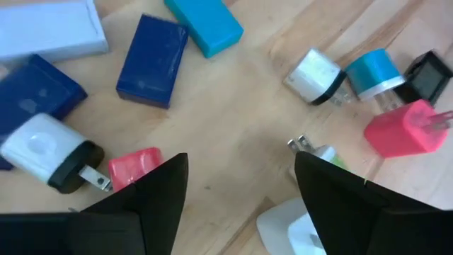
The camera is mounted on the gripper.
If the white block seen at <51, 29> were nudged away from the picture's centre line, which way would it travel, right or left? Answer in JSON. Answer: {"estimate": "left"}
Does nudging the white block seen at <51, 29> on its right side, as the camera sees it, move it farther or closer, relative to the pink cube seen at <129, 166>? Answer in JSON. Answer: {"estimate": "farther"}
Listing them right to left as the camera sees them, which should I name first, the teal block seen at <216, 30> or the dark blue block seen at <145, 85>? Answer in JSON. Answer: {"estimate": "the teal block"}
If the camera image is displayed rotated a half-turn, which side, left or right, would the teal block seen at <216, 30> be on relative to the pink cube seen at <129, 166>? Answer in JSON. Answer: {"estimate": "left"}
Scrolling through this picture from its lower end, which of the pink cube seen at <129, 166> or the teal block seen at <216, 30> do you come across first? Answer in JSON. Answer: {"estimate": "the pink cube"}
